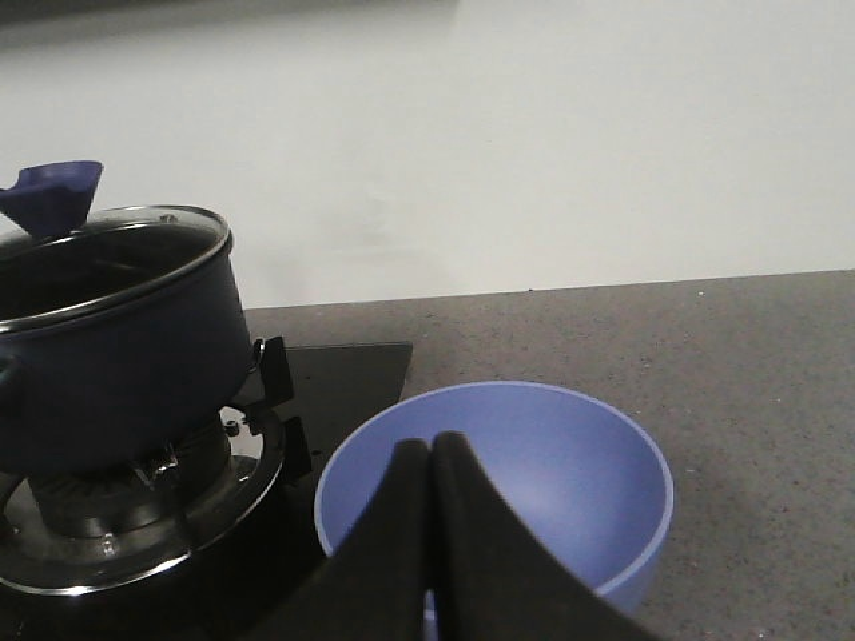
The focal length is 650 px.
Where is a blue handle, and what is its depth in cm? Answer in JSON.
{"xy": [52, 191], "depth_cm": 34.9}
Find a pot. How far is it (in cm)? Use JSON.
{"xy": [114, 353], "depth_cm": 29.7}
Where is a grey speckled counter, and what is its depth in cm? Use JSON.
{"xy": [695, 347], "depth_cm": 50.4}
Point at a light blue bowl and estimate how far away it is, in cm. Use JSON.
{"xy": [535, 468], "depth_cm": 34.8}
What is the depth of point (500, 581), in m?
0.071
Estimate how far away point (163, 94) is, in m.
0.584
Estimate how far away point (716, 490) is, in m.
0.361
